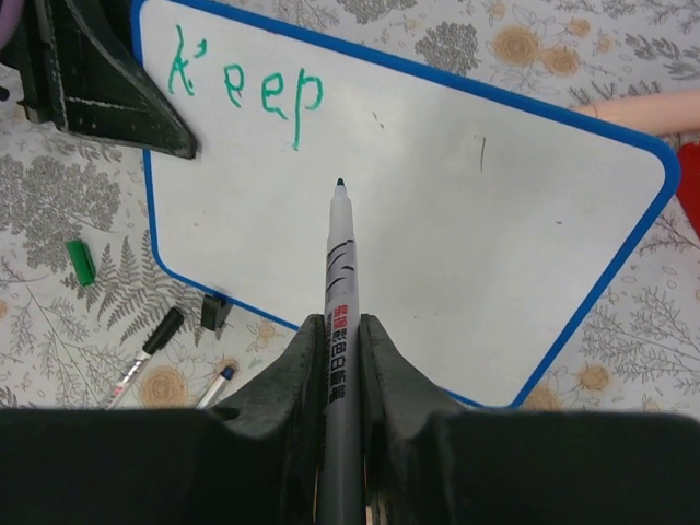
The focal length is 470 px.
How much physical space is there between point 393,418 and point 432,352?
264mm

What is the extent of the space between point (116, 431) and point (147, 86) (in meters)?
0.289

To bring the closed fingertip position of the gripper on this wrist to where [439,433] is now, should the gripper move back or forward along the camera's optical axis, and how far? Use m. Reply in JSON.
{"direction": "back", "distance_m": 0.113}

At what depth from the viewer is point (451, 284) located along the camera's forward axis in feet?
0.952

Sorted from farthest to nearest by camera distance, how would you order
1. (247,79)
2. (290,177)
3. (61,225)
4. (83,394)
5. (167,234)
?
1. (61,225)
2. (83,394)
3. (167,234)
4. (290,177)
5. (247,79)

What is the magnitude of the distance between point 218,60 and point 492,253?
0.617 feet

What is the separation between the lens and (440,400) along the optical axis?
0.082m

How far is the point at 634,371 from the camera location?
35.7 cm

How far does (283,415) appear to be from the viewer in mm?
71

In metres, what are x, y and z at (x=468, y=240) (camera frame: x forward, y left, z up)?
(0.268, -0.067, 0.013)

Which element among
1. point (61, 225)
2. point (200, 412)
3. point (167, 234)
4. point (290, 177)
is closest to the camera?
point (200, 412)

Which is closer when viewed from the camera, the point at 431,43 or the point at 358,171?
the point at 358,171

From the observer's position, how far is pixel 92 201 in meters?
0.426

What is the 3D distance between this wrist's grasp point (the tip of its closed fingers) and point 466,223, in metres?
0.138

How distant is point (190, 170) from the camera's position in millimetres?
314

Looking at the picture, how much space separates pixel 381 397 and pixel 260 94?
22.4cm

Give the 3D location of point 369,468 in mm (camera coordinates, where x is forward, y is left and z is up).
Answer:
(90, -4, -39)

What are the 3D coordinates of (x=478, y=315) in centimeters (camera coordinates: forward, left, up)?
(29.4, -8.0, -3.3)

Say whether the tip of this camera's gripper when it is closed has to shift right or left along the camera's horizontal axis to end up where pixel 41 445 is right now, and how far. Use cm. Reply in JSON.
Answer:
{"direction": "left", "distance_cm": 1.8}

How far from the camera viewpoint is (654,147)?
210 millimetres

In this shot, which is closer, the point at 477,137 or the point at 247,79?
the point at 477,137

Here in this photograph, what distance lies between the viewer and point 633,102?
374 millimetres

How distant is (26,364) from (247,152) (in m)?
0.286

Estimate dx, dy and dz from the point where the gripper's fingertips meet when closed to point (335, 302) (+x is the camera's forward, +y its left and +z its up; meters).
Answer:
(-0.013, 0.002, 0.009)

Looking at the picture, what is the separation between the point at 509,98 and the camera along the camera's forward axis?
0.221 meters

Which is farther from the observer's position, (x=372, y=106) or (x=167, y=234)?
(x=167, y=234)

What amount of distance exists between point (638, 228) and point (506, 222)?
0.062 m
